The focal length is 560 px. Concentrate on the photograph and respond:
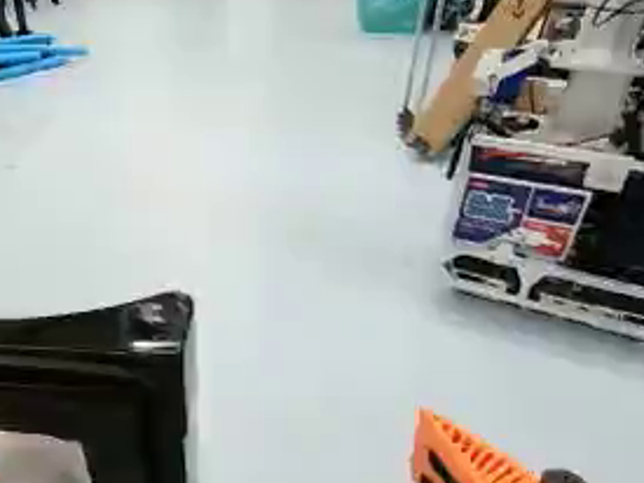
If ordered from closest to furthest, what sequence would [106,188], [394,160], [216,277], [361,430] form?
[361,430] → [216,277] → [106,188] → [394,160]

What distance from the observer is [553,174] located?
55.35 inches

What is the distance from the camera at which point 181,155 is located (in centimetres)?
235.0

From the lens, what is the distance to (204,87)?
3.200 m

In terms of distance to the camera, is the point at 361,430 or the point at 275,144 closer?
the point at 361,430

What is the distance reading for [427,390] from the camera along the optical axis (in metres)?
1.290

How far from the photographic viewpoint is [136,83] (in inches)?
127.16

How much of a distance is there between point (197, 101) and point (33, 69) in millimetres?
1245

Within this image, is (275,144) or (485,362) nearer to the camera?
(485,362)

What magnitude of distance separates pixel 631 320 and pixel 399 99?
1.927 m

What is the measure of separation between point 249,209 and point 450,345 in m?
0.857

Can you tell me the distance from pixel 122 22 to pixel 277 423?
14.679 ft

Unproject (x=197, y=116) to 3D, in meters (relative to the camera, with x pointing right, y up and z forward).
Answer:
(-0.622, 0.623, 2.792)

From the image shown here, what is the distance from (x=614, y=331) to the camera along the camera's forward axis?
5.095 ft

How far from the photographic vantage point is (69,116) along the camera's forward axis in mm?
2704

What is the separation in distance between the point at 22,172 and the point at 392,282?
152.2 centimetres

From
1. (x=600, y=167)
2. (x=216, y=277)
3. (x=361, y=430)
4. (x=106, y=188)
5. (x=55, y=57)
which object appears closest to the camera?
(x=361, y=430)

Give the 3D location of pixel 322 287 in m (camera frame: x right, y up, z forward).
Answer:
(-0.007, -0.130, 1.609)

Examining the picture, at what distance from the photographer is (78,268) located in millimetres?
1566

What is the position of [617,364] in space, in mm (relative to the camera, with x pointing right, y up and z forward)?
(663, -292, 1442)

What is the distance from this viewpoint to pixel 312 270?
5.512 feet

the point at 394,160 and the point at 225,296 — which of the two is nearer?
the point at 225,296

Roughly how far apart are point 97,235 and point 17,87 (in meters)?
1.916
